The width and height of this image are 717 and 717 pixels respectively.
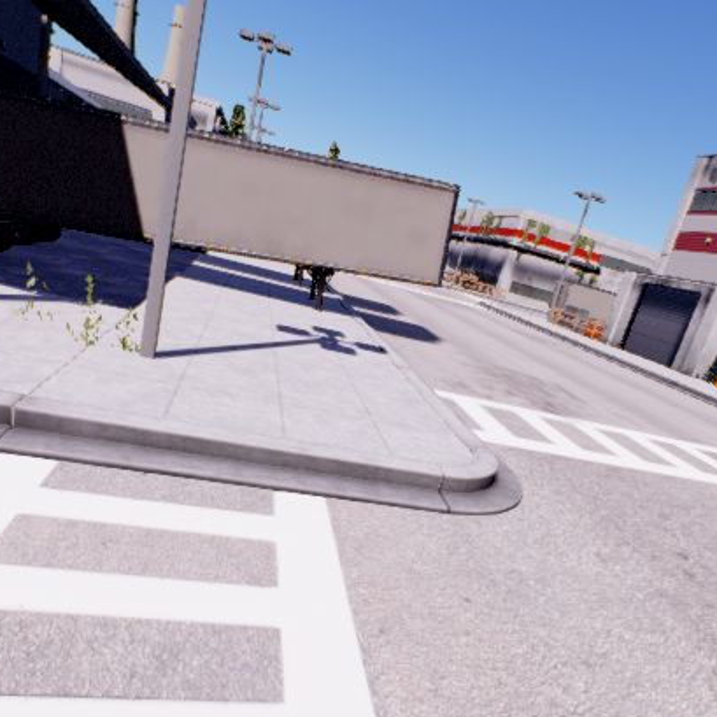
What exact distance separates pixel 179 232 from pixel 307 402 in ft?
31.4

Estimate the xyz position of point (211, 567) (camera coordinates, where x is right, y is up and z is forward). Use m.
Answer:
(-1.07, -1.53, 4.03)

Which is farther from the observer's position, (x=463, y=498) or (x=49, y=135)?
(x=49, y=135)

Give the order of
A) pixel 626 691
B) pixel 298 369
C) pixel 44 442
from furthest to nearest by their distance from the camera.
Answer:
pixel 298 369, pixel 44 442, pixel 626 691

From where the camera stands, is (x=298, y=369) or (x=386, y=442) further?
(x=298, y=369)

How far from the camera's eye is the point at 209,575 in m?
3.93

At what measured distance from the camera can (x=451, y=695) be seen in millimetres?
3271

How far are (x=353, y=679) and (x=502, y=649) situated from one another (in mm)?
1232

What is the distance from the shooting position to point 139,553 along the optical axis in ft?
13.2

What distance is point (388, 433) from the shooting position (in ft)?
23.6

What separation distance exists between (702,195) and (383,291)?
27.8 m

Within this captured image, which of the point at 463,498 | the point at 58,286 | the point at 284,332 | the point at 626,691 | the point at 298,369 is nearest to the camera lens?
the point at 626,691

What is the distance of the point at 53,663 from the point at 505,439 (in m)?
7.59

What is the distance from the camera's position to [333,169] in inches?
619

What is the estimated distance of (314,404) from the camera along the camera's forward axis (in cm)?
767

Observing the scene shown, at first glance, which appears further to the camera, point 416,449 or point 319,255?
point 319,255

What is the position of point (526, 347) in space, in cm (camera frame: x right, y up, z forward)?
(741, 40, 2433)

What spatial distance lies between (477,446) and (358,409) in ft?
5.73

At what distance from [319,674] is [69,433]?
139 inches

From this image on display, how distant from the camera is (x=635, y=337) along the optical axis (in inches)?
1368

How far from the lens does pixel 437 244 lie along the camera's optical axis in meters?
16.6

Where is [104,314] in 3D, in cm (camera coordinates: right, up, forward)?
(-412, 66, 962)

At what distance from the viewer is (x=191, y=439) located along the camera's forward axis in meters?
5.63
